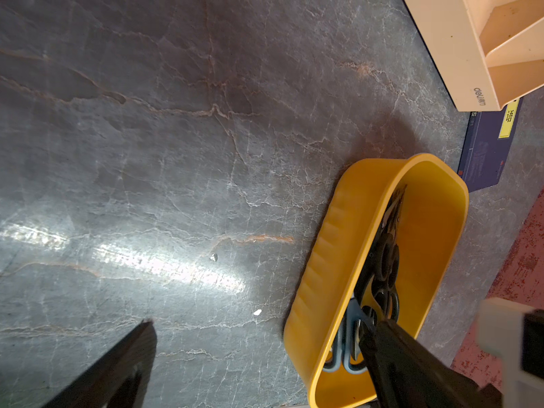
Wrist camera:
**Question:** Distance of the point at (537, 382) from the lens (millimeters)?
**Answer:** around 130 mm

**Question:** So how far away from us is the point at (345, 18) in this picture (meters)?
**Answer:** around 0.196 m

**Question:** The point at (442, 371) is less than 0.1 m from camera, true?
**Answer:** yes

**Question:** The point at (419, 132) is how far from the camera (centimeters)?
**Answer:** around 29.2 cm

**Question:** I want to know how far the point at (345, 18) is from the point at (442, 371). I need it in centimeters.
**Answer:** around 23.2 cm

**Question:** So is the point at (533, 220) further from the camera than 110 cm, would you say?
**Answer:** no

